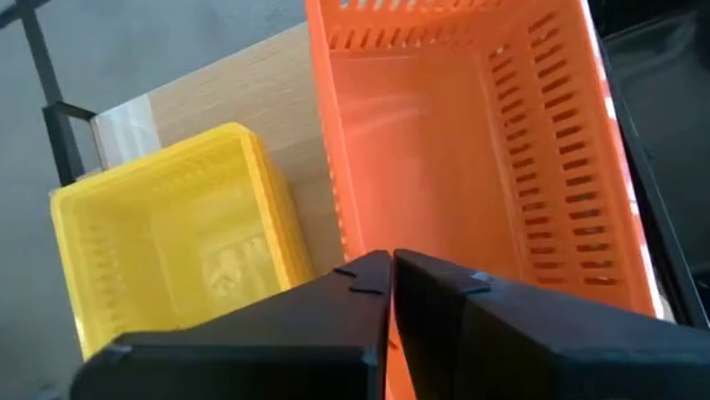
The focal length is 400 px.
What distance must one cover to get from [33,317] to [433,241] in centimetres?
156.1

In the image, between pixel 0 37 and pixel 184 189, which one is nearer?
pixel 184 189

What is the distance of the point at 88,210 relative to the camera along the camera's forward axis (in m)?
0.206

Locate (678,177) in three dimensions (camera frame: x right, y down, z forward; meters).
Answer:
(0.161, -0.011, 0.198)

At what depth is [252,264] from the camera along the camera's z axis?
0.802ft

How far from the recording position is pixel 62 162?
0.253 meters

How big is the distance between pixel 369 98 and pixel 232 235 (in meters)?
0.118

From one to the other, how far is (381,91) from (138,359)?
7.79 inches

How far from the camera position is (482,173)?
0.713ft

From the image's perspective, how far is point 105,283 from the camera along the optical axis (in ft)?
0.658

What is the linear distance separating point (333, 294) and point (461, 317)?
0.022 metres

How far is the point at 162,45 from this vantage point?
1.244 meters

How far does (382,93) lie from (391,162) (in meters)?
0.039

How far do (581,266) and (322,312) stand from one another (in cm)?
15.8

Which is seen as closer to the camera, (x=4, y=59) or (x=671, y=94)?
(x=671, y=94)

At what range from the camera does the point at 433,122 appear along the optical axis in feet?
0.719

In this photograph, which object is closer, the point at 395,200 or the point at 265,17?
the point at 395,200

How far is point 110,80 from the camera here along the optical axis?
1.267 m

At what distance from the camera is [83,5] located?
1.316m

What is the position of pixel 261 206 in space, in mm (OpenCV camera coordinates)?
(-40, 3, 172)

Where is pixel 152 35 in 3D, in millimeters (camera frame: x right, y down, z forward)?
(-643, -521, 1255)
